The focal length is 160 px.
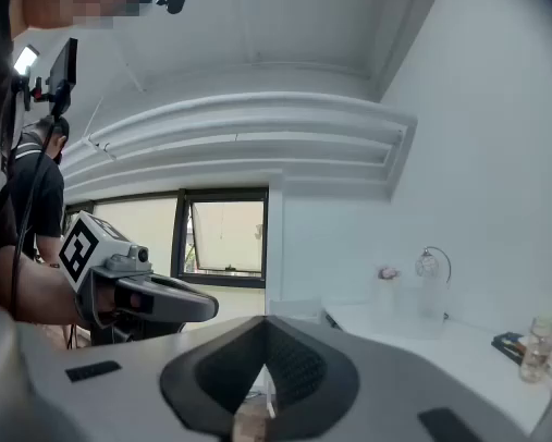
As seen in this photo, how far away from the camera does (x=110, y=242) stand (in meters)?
0.130

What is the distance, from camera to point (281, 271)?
3.729ft

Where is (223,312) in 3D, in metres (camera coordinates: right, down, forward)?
(-0.479, 0.850, 1.335)

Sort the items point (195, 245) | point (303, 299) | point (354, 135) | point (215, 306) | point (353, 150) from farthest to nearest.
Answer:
point (195, 245)
point (353, 150)
point (354, 135)
point (303, 299)
point (215, 306)

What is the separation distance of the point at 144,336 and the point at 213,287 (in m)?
1.408

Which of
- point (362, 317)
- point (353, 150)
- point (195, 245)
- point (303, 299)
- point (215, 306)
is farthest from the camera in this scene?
point (195, 245)

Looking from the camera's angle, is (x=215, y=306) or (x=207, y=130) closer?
(x=215, y=306)

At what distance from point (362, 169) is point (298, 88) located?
829 millimetres

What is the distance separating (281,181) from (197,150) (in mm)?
795

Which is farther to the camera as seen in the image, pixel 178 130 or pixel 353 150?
pixel 353 150

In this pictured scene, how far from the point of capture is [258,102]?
0.896 meters

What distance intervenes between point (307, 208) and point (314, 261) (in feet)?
1.344

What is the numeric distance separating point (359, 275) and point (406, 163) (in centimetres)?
92.2

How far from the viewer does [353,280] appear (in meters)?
1.148

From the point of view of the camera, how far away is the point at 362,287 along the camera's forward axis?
1134mm

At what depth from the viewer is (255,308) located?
1.343 meters

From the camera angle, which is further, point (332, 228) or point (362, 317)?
point (332, 228)

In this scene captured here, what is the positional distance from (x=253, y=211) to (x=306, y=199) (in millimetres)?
538

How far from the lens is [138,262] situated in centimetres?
16.0

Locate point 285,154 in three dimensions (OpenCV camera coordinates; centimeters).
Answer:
(8.7, -57.3, 137.5)

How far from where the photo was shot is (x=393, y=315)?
2.350 ft

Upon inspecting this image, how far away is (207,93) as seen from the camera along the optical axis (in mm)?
927

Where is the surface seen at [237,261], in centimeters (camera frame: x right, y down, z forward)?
(-35.3, 37.8, 146.7)
